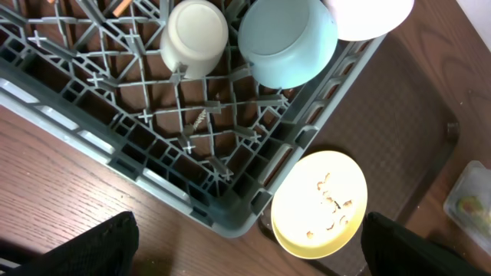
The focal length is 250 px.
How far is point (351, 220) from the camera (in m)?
0.449
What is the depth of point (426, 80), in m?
0.480
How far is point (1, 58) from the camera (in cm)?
25.6
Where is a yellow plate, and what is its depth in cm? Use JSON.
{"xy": [302, 215], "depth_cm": 42.1}
